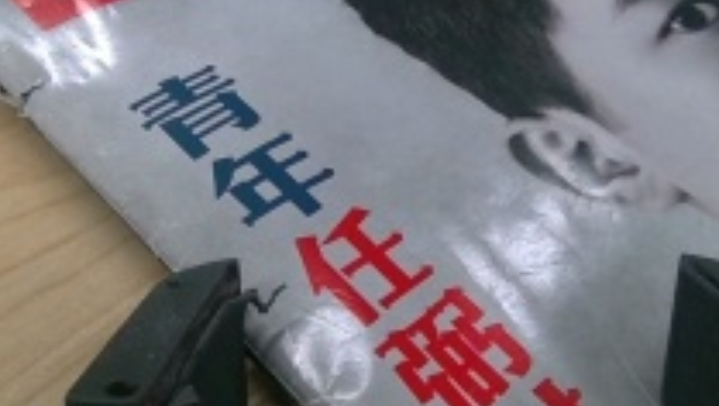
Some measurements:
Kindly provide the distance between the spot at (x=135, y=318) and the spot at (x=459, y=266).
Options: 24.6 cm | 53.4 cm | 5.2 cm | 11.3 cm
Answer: 5.2 cm
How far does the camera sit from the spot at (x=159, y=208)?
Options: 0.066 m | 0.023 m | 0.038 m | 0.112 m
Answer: 0.112 m
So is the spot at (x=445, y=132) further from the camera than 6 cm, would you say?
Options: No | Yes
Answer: Yes
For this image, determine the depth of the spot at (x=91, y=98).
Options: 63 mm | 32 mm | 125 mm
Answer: 125 mm
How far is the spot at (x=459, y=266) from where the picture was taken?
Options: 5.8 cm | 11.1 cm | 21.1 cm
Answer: 11.1 cm
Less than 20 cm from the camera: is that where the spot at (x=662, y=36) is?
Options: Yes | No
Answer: Yes
